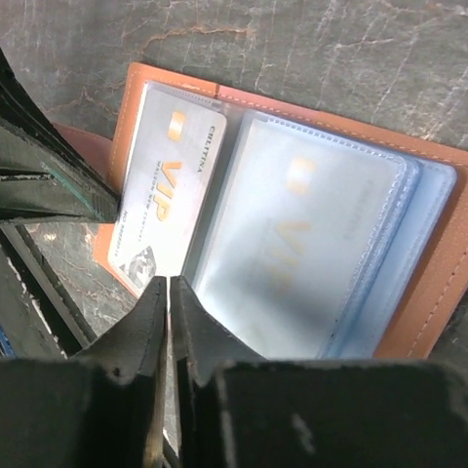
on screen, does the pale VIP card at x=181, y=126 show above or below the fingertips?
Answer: Above.
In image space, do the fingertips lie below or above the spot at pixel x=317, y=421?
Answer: Above.
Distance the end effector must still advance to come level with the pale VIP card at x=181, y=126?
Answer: 0.059 m.
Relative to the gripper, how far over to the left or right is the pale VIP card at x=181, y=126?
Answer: 0.005 m right.
